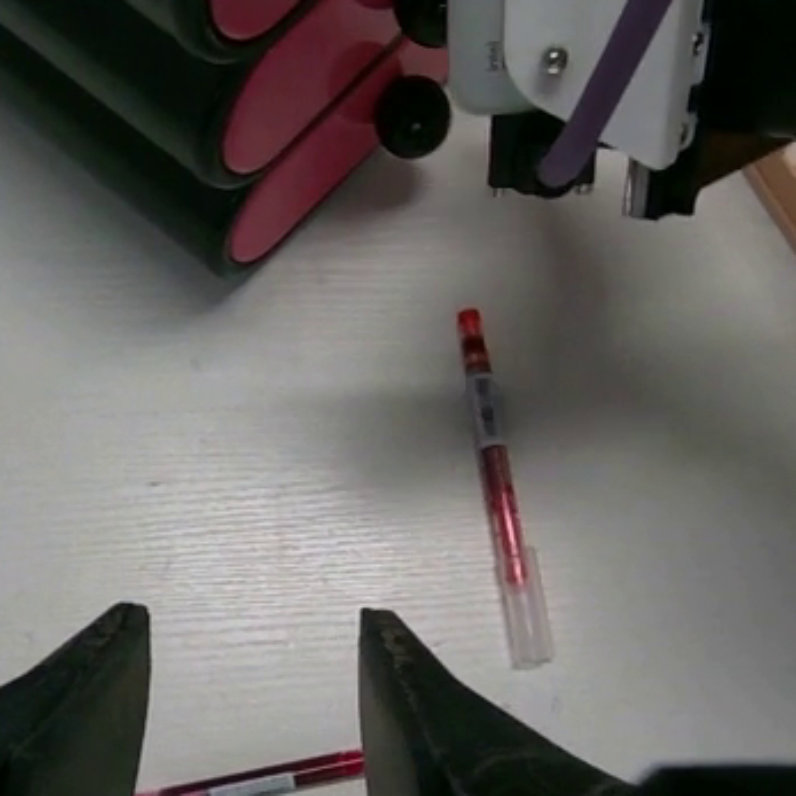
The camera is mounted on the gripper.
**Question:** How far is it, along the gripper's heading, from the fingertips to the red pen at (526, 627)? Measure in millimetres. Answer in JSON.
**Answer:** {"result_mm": 102}

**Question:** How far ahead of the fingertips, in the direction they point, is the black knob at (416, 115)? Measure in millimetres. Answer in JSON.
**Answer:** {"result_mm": 256}

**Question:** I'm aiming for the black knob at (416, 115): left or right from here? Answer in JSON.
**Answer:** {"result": "right"}

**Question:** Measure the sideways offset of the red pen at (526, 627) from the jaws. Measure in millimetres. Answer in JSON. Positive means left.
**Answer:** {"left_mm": -95}

